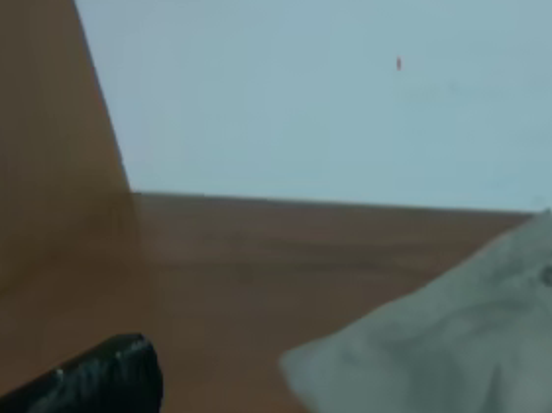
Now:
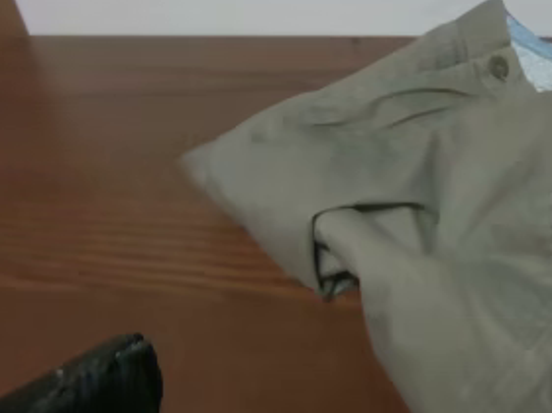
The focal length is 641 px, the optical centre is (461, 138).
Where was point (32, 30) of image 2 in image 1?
[134, 187]
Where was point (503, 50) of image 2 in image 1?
out of view
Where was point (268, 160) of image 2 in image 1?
[357, 380]
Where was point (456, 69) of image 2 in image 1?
[513, 281]
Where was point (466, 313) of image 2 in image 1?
out of view
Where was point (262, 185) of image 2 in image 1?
[353, 407]
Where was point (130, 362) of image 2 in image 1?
on the gripper
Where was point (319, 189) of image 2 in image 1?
out of view
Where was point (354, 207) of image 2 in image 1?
out of view
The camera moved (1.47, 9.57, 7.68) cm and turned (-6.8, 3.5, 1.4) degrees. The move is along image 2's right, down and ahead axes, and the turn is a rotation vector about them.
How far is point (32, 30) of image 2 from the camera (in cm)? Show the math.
Match in image 1: (134, 187)
Lens distortion: too large to triangulate
Depth ≈ 68.5 cm
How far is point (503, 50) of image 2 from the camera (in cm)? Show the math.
Match in image 1: out of view, so can't triangulate
Depth ≈ 45.1 cm
